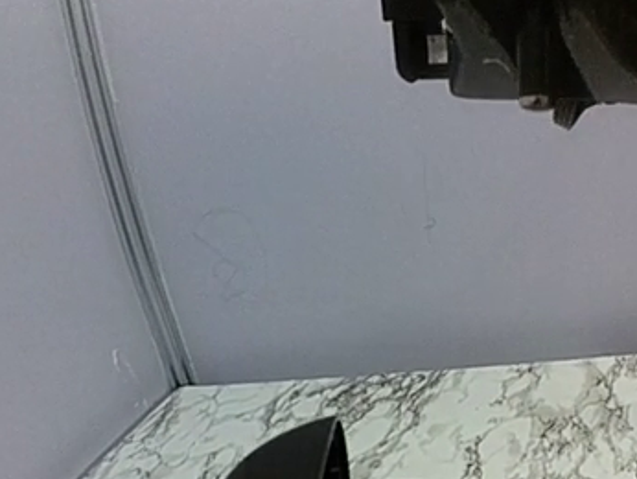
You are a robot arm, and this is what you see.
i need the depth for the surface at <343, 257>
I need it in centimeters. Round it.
Approximately 83cm.
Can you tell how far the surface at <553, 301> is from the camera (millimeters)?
The camera is 728mm from the surface at <553, 301>.
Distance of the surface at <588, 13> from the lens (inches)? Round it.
3in from the camera.
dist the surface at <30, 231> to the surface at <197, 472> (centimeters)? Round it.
Estimated: 38cm.
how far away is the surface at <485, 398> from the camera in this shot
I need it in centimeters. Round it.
The surface at <485, 398> sits about 65cm away.
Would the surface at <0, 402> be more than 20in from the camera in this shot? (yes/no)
yes
